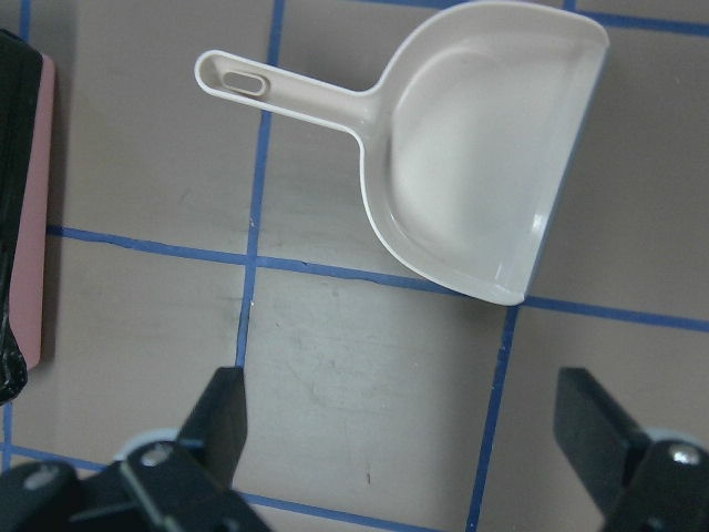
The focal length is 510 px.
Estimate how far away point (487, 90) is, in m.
0.446
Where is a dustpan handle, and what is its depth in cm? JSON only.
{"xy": [227, 77], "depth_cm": 39.4}
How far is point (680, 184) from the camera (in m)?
0.439
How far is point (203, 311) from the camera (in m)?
0.481
